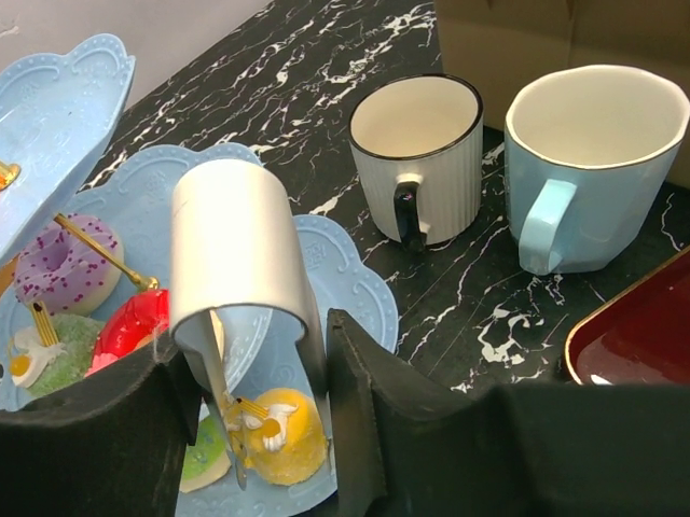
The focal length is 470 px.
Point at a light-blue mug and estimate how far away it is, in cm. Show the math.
Position in the image: (599, 117)
Edges: (596, 65), (600, 268)
Size in the image = sqrt((600 - 596)**2 + (268 - 65)**2) = 203 px
True size ~ 12.0 cm
Depth = focal length * true size / size in the image = 470 * 12.0 / 203 = 27.8 cm
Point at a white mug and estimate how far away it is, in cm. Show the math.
Position in the image: (415, 128)
Edges: (415, 77), (415, 250)
Size in the image = 250 - 77 = 173 px
True size ~ 12.4 cm
Depth = focal length * true size / size in the image = 470 * 12.4 / 173 = 33.7 cm
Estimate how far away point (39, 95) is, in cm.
23.1
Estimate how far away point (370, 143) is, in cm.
31.2
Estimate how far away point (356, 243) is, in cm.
38.5
